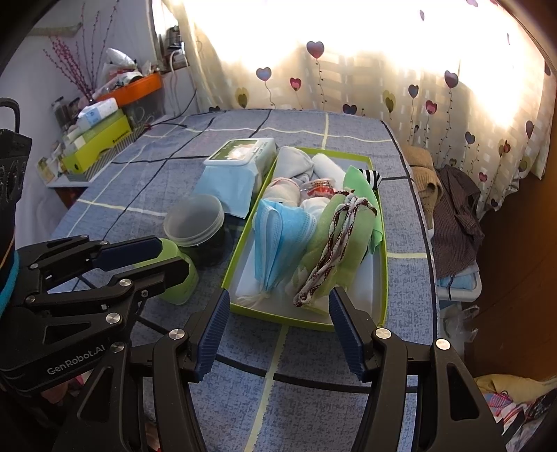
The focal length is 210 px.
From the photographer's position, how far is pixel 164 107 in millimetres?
732

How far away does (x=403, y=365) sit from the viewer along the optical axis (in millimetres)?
55

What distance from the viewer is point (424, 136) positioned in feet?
1.847

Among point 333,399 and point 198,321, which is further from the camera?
point 333,399

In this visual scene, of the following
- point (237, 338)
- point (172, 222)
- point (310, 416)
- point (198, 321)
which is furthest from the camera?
point (172, 222)

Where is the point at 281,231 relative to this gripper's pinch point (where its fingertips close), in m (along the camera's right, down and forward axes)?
(0.002, -0.041, 0.057)

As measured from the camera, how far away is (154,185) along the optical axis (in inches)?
14.47

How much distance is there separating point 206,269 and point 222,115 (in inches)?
20.89

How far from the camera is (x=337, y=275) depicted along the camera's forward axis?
0.592 ft

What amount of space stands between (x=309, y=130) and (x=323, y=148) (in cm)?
10.1

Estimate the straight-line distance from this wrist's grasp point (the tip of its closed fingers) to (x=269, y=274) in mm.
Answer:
68

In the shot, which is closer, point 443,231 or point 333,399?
point 333,399

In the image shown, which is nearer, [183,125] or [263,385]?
[263,385]

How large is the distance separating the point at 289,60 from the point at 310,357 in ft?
2.425

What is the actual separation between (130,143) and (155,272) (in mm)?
744

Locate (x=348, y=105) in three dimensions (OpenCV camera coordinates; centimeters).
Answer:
(22.3, -41.1, 55.5)

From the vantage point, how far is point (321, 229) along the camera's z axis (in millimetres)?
188

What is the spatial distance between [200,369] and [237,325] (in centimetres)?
14.0

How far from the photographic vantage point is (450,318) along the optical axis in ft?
2.444

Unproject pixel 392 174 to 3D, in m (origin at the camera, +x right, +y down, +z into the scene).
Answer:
(0.202, -0.109, 0.326)

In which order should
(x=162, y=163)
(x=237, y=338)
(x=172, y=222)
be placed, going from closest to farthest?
(x=237, y=338), (x=172, y=222), (x=162, y=163)

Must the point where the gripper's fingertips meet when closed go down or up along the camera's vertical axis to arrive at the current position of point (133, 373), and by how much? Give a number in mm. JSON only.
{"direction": "down", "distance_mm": 18}

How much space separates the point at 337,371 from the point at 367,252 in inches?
5.26

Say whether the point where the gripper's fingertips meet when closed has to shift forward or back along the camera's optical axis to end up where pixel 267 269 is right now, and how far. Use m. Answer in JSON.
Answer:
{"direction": "forward", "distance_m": 0.068}

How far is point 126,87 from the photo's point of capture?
487 millimetres

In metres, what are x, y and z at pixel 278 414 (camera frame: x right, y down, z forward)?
(0.001, 0.157, 0.139)

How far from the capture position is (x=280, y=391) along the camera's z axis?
0.154 meters
